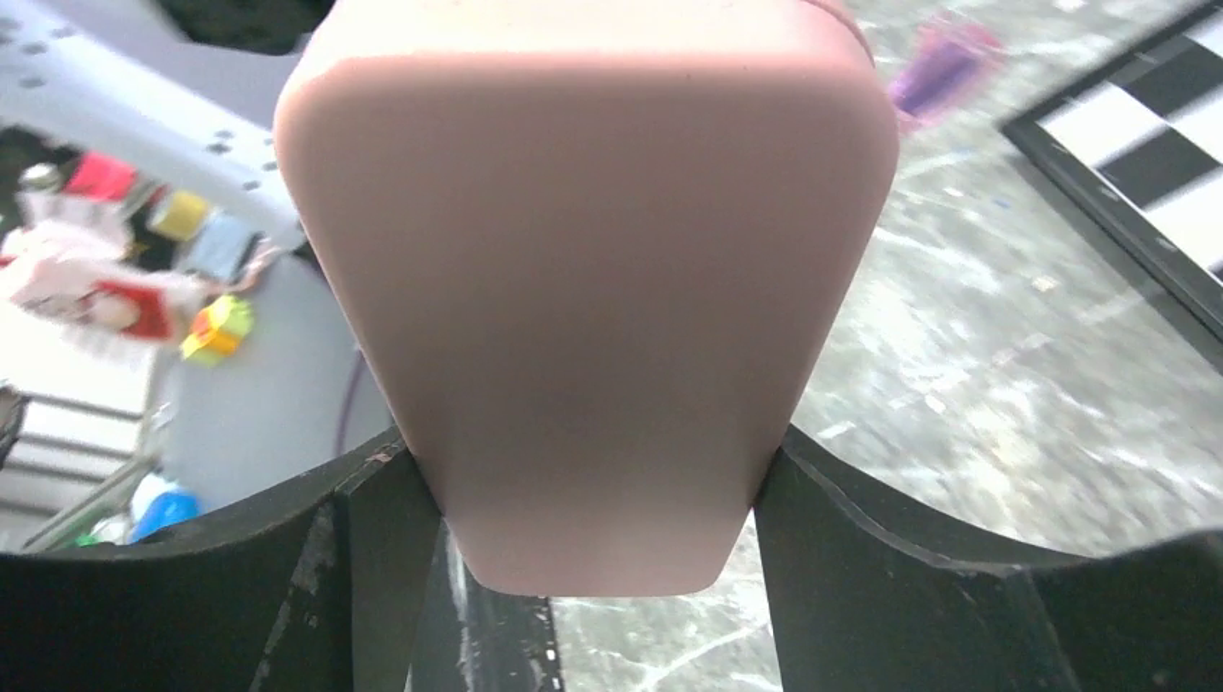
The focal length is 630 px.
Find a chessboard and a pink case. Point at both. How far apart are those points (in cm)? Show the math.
Chessboard: at (1122, 136), depth ~ 30.3 cm
Pink case: at (587, 173), depth ~ 6.6 cm
Offset across the image ~ 26.3 cm
Depth offset = 30.3 - 6.6 = 23.7 cm
Total distance = sqrt(offset across the image**2 + depth offset**2) = sqrt(26.3**2 + 23.7**2) = 35.4 cm
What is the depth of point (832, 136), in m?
0.063
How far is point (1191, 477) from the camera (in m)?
0.258
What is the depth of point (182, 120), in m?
0.376
